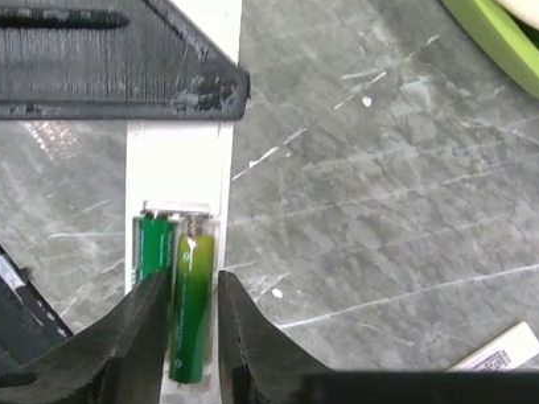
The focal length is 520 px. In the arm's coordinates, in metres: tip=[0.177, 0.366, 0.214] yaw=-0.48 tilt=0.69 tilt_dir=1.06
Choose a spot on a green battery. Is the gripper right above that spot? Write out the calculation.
Green battery: pixel (196, 246)
Going straight down, the gripper lands at: (189, 282)
Error right in the image ≈ 0.002 m
Error up in the image ≈ 0.011 m
Image right, in the arm's axes = (cos(yaw), sin(yaw)) = (cos(-0.48), sin(-0.48)) = (0.887, -0.462)
Image up, in the arm's axes = (-sin(yaw), cos(yaw)) = (0.462, 0.887)
Move = error right · image right + error up · image up = 0.002 · (0.887, -0.462) + 0.011 · (0.462, 0.887) = (0.007, 0.009) m
Goal = tip + move = (0.177, 0.366) + (0.007, 0.009) = (0.184, 0.375) m
Length of the move = √(0.007² + 0.009²) = 0.011 m
Lined up (within 0.02 m)? 0.011 < 0.02, so yes
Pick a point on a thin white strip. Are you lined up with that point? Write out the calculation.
Thin white strip: pixel (517, 346)
Going straight down, the gripper lands at: (189, 282)
Error right in the image ≈ 0.235 m
Error up in the image ≈ -0.116 m
Image right, in the arm's axes = (cos(yaw), sin(yaw)) = (cos(-0.48), sin(-0.48)) = (0.887, -0.462)
Image up, in the arm's axes = (-sin(yaw), cos(yaw)) = (0.462, 0.887)
Move = error right · image right + error up · image up = 0.235 · (0.887, -0.462) + (-0.116) · (0.462, 0.887) = (0.155, -0.211) m
Goal = tip + move = (0.177, 0.366) + (0.155, -0.211) = (0.332, 0.155) m
Length of the move = √(0.155² + (-0.211)²) = 0.262 m
Lined up (within 0.02 m)? 0.262 ≥ 0.02, so no
